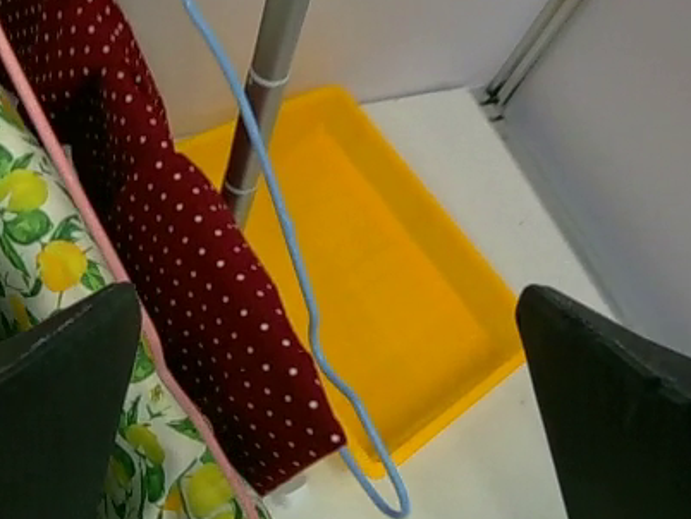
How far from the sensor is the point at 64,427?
0.11m

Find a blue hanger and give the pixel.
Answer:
(275, 196)

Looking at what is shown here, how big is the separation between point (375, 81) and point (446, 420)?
0.41 metres

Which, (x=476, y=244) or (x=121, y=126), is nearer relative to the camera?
(x=121, y=126)

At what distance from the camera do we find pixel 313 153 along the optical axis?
76.0 cm

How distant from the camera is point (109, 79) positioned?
31.1 cm

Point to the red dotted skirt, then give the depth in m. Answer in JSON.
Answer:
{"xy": [169, 225], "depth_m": 0.305}

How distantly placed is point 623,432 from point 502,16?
0.79 metres

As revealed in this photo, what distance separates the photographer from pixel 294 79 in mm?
730

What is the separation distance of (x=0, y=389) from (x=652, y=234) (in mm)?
850

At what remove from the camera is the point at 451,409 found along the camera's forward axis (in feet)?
2.06

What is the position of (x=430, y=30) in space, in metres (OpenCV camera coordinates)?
(0.099, -0.267, 0.762)

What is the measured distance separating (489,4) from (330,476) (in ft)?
1.79

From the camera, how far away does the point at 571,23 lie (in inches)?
32.42

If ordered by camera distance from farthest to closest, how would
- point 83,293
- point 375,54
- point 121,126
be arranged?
point 375,54
point 121,126
point 83,293

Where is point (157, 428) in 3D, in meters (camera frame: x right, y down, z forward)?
(-0.077, 0.069, 0.280)

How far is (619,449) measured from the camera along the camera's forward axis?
10.1 centimetres

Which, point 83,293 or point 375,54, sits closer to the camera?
point 83,293

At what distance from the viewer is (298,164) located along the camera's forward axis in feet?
2.45
